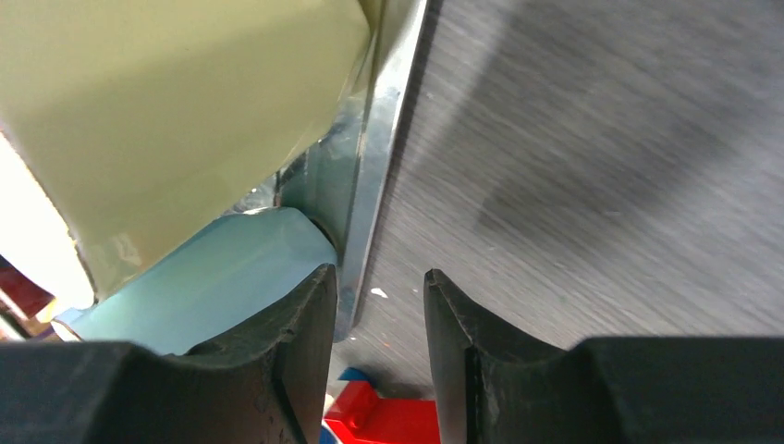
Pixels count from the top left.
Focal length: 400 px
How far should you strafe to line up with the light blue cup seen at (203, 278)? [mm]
Roughly 79mm to the left.
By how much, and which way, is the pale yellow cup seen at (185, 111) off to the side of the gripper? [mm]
Probably 38mm to the left.
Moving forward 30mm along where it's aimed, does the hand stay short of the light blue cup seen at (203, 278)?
no
